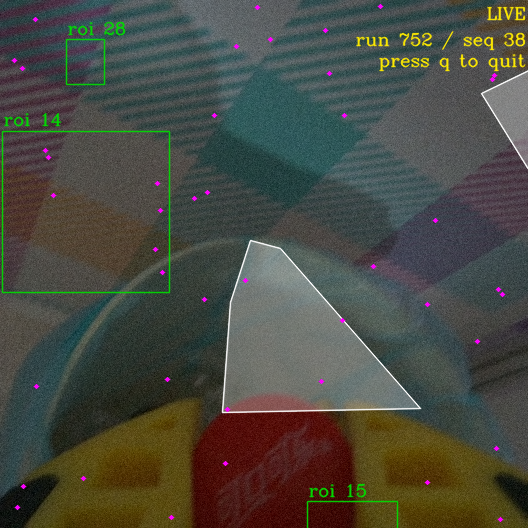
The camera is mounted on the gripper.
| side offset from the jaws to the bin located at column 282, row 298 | right: 0.9cm |
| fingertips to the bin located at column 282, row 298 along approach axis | 18.0cm |
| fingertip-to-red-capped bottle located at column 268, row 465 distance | 2.2cm |
